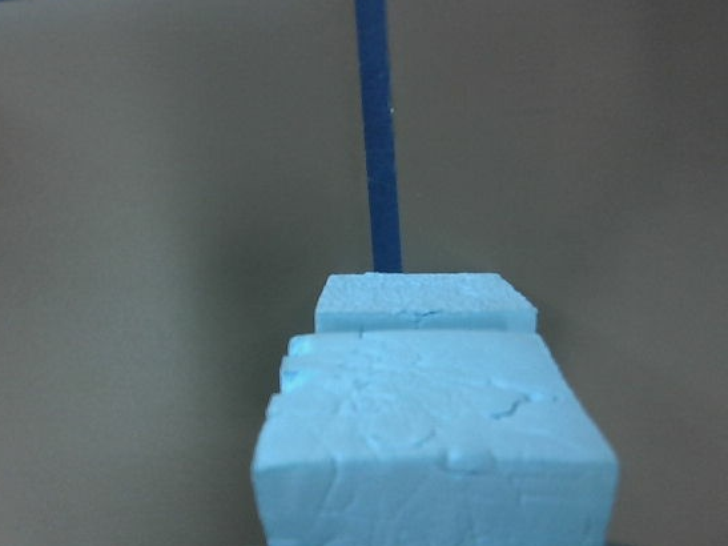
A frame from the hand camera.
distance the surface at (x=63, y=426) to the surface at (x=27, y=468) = 23 mm.
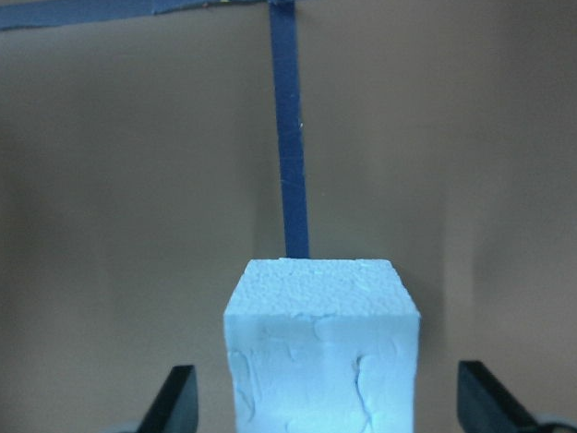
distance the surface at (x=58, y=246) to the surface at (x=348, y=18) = 154 mm.
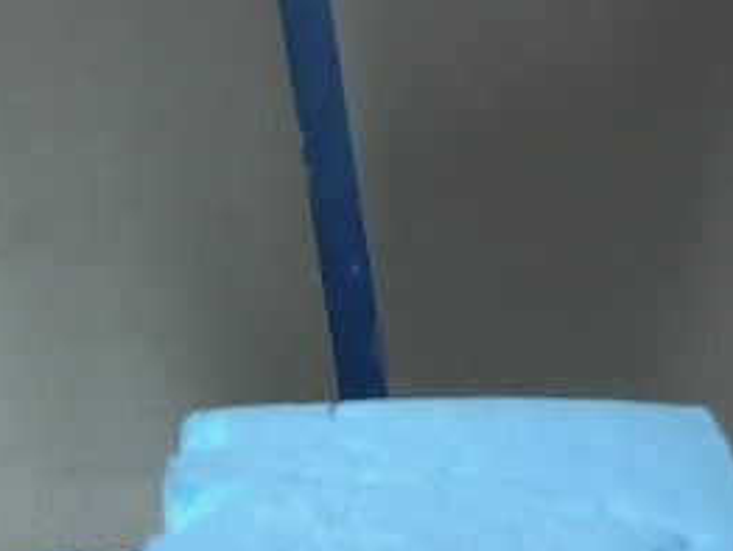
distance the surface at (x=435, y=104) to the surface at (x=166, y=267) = 62 mm.
